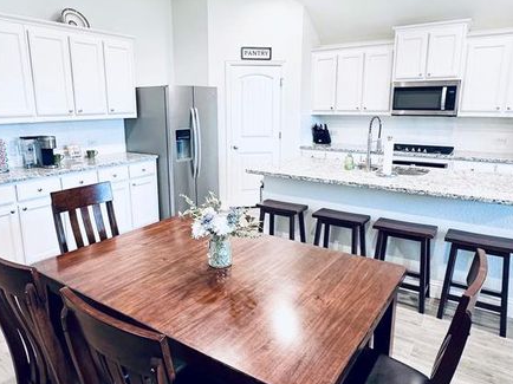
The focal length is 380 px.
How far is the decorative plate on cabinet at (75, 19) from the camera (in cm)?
415.2
